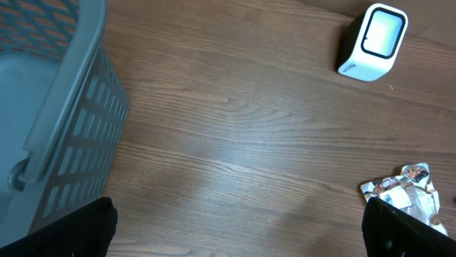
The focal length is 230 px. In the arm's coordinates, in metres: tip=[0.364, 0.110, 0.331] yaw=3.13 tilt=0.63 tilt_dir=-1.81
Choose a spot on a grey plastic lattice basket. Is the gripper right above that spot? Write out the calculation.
Grey plastic lattice basket: at (64, 101)
Going straight down, the gripper lands at: (197, 176)
Error right in the picture ~ -0.104 m
Error up in the picture ~ 0.062 m
Picture right, in the arm's axes = (cos(yaw), sin(yaw)) = (cos(3.13), sin(3.13)) = (-1.000, 0.012)
Picture up, in the arm's axes = (-sin(yaw), cos(yaw)) = (-0.012, -1.000)
Move = error right * picture right + error up * picture up = -0.104 * (-1.000, 0.012) + 0.062 * (-0.012, -1.000) = (0.103, -0.063) m
Target = tip + move = (0.364, 0.110) + (0.103, -0.063) = (0.467, 0.047) m
Distance to move = sqrt(0.103**2 + (-0.063)**2) = 0.121 m
Lined up (within 0.02 m)? 0.121 >= 0.02, so no
